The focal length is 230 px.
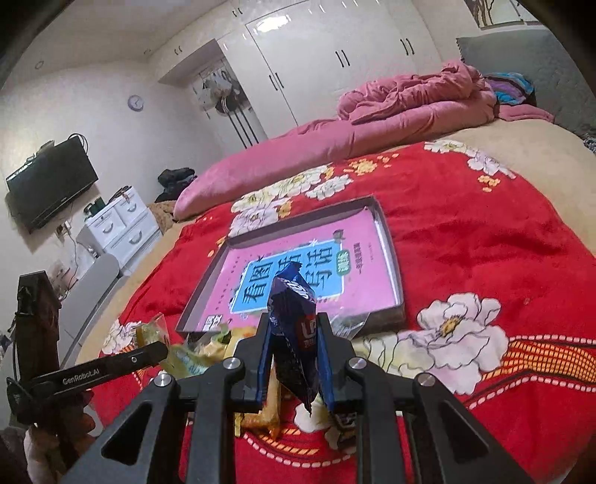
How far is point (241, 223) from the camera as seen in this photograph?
21.67 inches

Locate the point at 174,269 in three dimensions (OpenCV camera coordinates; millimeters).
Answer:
(-306, 23, 525)

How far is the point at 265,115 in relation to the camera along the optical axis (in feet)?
7.626

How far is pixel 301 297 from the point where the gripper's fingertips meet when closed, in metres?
0.037

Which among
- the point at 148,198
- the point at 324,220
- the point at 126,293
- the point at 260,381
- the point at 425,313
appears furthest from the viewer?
the point at 148,198

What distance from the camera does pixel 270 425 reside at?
15.7 cm

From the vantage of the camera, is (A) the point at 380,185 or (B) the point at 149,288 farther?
(B) the point at 149,288

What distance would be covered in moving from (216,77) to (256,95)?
1.040 meters

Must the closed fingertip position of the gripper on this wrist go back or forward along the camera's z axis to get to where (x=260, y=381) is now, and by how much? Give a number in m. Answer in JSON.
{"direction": "back", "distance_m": 0.057}

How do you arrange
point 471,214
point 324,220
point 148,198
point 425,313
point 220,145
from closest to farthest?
point 425,313 → point 471,214 → point 324,220 → point 148,198 → point 220,145

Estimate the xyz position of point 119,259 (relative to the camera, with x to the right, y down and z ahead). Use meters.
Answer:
(-1.200, -0.010, 1.227)

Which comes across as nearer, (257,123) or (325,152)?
(325,152)

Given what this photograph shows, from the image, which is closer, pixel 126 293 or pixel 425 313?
pixel 425 313

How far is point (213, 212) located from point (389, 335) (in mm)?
684

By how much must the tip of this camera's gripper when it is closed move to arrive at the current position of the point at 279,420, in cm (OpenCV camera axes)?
(-1.6, 10.9, 4.2)

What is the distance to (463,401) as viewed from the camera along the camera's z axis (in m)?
0.111

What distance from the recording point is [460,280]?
20.3 centimetres

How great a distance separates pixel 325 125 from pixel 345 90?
72.56 inches

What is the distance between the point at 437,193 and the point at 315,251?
228mm

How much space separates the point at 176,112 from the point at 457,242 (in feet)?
11.286

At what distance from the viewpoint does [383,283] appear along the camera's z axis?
0.249 metres

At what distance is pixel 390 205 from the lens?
34.8cm

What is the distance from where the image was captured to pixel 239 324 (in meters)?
0.298

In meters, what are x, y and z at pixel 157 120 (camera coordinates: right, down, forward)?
(-1.696, -1.730, 2.035)

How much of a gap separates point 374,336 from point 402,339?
29mm

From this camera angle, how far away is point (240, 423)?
0.171 m

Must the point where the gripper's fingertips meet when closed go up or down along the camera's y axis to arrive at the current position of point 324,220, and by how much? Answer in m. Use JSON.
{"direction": "up", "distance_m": 0.108}
